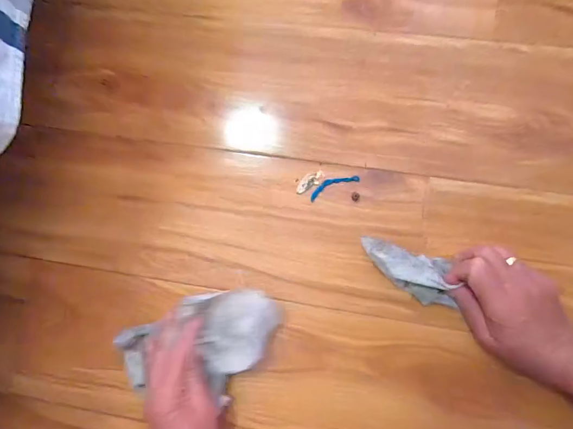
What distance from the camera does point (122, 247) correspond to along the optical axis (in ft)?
1.406

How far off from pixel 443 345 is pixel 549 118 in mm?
253

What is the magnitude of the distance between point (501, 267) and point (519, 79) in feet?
0.655

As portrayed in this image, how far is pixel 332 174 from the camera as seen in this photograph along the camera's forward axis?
0.397m

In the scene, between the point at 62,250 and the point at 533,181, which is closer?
the point at 533,181

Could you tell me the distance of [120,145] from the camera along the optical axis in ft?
1.368

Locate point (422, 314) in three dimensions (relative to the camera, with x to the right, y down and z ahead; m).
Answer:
(0.132, 0.097, 0.365)

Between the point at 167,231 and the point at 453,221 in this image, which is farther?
the point at 167,231

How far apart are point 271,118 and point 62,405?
388 mm

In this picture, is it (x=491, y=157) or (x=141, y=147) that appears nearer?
(x=491, y=157)

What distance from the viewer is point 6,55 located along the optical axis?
0.979ft

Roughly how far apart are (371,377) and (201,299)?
18.7 cm

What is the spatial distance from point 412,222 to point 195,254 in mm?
236

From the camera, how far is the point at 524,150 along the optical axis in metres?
0.383

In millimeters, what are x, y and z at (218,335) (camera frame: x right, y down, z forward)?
(-66, 117, 364)

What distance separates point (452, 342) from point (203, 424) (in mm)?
246

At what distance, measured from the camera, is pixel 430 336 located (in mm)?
366

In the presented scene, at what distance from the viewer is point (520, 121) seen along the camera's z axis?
0.385 m

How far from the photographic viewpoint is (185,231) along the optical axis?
1.392 ft

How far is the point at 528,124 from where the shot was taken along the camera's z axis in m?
0.384

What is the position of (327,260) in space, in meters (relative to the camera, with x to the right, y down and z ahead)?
(0.042, 0.047, 0.386)
